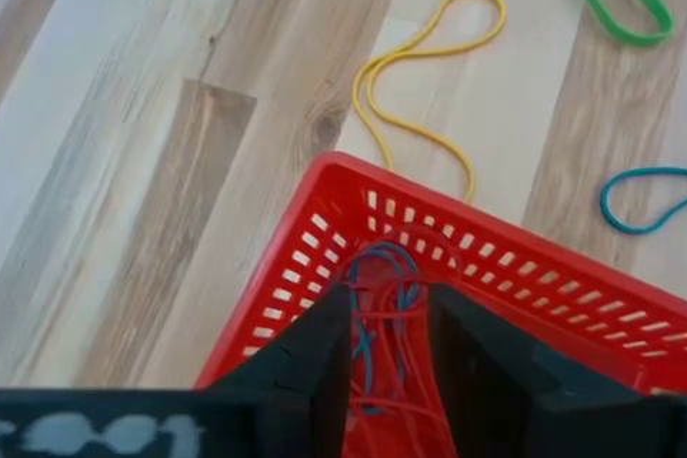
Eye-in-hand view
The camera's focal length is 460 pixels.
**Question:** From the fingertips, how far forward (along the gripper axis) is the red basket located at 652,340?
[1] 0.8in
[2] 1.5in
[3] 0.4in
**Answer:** 2

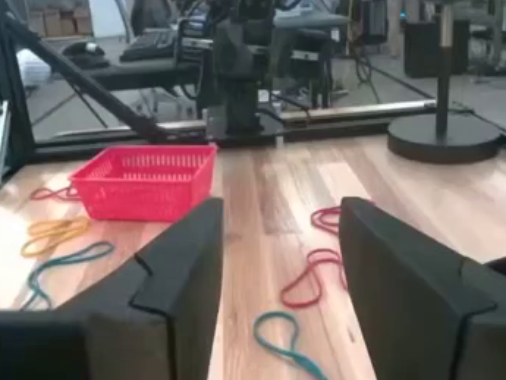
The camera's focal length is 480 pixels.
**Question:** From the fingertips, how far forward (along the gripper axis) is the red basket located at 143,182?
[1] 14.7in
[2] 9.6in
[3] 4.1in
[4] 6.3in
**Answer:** 1

